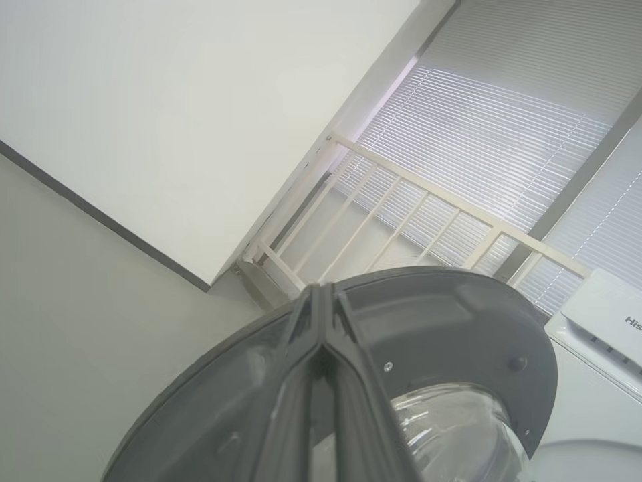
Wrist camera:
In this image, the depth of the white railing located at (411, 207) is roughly 1.7 m.
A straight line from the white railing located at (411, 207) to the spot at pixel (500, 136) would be 0.6 m long.
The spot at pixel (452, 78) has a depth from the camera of 1.9 m.
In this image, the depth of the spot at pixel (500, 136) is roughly 1.7 m.
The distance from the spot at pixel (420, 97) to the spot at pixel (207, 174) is 1.4 m.
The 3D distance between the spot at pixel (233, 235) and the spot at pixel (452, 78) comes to 1.6 m.
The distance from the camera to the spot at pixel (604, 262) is 1.2 m.
